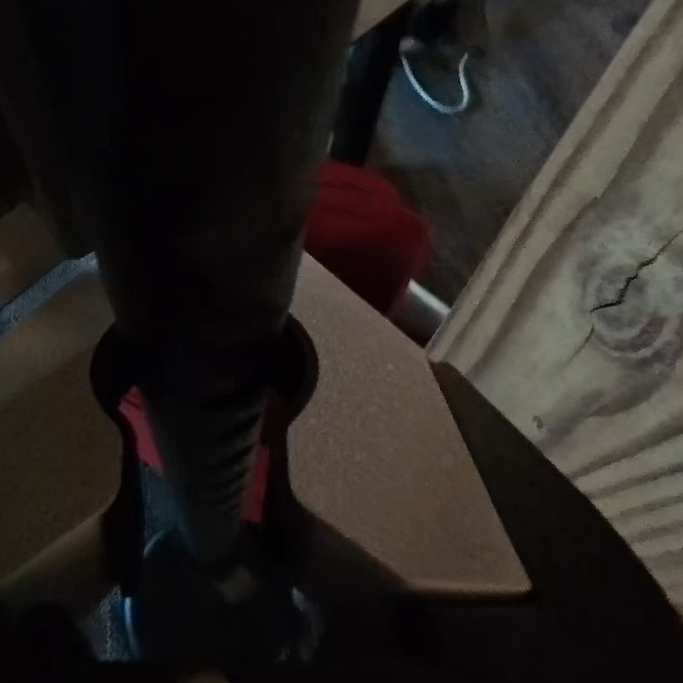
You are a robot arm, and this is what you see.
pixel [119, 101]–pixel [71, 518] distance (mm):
46
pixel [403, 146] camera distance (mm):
1351
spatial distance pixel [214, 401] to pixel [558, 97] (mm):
1598
